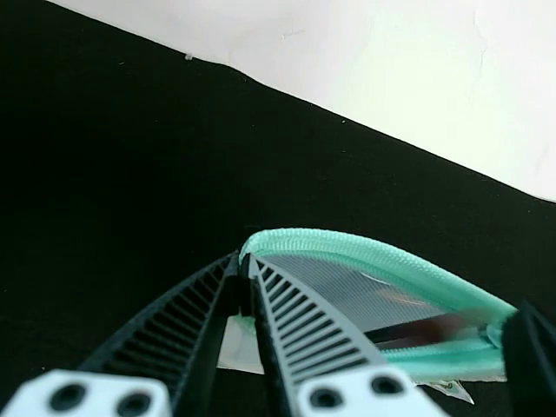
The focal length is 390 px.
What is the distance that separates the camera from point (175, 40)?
0.802 ft

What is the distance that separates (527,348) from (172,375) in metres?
0.089

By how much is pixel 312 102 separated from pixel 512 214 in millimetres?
149

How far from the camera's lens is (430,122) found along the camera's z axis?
261 mm

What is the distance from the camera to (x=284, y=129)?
0.245 m

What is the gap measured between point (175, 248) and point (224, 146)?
68 millimetres

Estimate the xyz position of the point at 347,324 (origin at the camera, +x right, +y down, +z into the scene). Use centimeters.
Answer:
(1.8, 2.9, 9.9)

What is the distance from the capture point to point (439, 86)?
0.266 meters

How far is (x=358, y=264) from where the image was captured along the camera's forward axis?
0.160 meters

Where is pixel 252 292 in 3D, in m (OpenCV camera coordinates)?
(-0.007, 0.026, 0.120)

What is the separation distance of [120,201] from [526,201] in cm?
25.7

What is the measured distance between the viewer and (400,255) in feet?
0.510

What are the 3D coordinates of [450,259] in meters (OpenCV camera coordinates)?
(0.108, 0.032, 0.244)

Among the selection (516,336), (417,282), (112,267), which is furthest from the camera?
(112,267)

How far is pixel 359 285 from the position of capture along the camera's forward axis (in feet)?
0.532

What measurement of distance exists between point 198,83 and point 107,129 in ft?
0.198

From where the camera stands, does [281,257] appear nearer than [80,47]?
Yes

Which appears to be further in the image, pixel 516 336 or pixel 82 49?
pixel 82 49

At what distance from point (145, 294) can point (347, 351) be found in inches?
6.11

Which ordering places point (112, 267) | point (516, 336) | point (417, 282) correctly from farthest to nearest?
point (112, 267) > point (417, 282) > point (516, 336)

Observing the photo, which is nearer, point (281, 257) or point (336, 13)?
point (281, 257)

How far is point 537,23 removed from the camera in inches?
11.22

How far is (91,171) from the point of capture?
222mm
